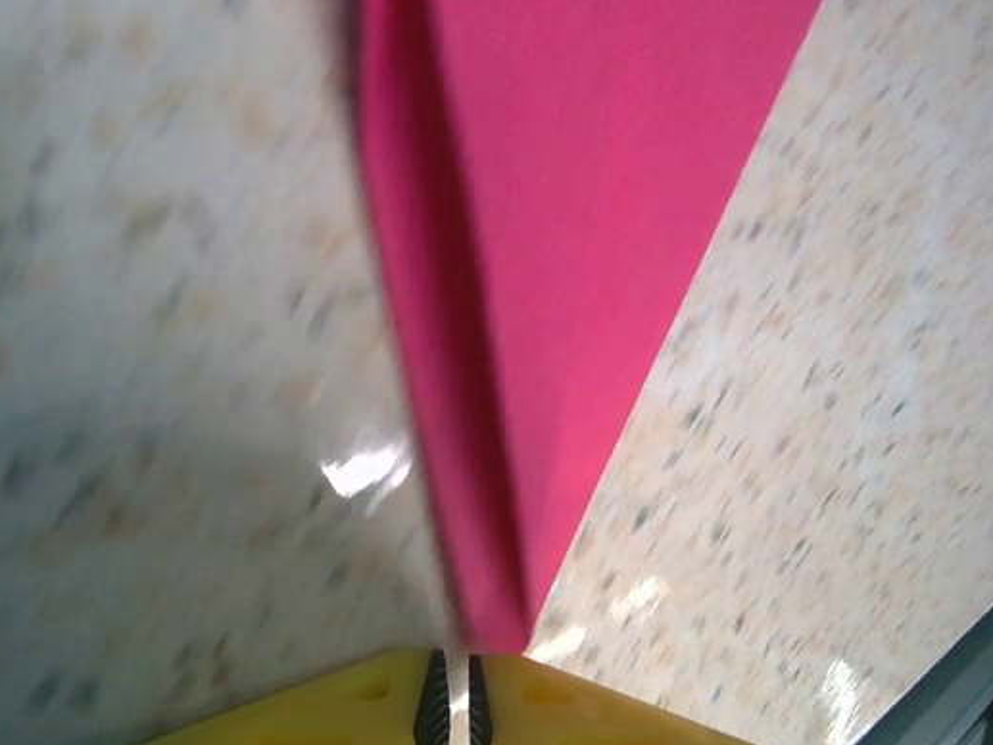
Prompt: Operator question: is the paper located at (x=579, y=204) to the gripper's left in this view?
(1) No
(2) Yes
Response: 1

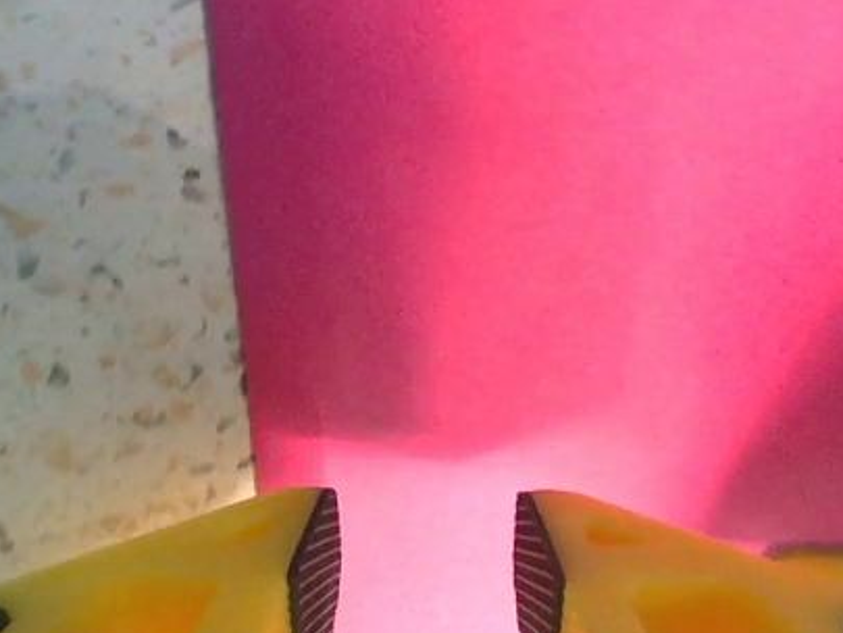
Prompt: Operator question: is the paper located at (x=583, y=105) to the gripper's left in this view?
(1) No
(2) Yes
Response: 1

